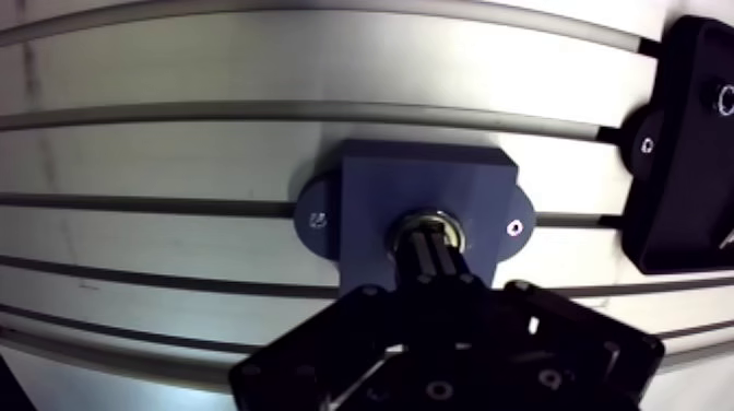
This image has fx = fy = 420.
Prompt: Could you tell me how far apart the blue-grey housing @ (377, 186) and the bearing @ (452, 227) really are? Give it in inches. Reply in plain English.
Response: The 3D distance between the blue-grey housing @ (377, 186) and the bearing @ (452, 227) comes to 1.4 in.

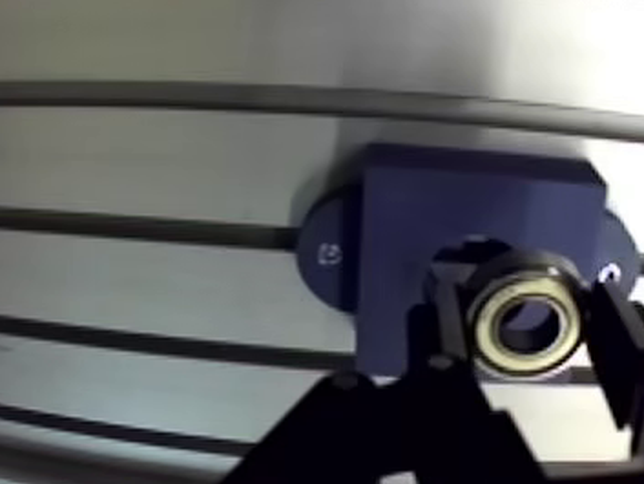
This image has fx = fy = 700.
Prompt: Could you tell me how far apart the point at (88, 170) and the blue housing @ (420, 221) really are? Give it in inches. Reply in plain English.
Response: The 3D distance between the point at (88, 170) and the blue housing @ (420, 221) comes to 4.8 in.

